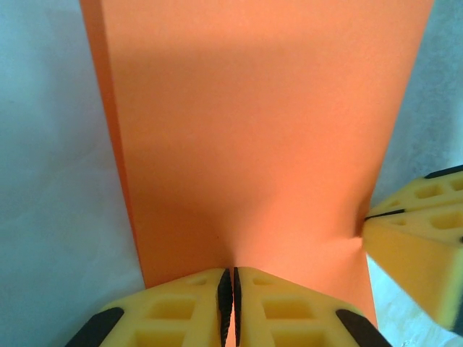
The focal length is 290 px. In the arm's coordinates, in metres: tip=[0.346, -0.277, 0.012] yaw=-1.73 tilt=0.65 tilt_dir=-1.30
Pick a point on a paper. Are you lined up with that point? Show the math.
Paper: pixel (253, 137)
Going straight down, the gripper lands at: (229, 279)
Error right in the picture ≈ 0.008 m
Error up in the picture ≈ 0.046 m
Picture right, in the arm's axes = (cos(yaw), sin(yaw)) = (cos(-1.73), sin(-1.73)) = (-0.159, -0.987)
Picture up, in the arm's axes = (-sin(yaw), cos(yaw)) = (0.987, -0.159)
Move = error right * picture right + error up * picture up = 0.008 * (-0.159, -0.987) + 0.046 * (0.987, -0.159) = (0.044, -0.015) m
Target = tip + move = (0.346, -0.277) + (0.044, -0.015) = (0.390, -0.292) m
Distance to move = sqrt(0.044^2 + (-0.015)^2) = 0.046 m
Lined up (within 0.02 m)? 0.046 >= 0.02, so no
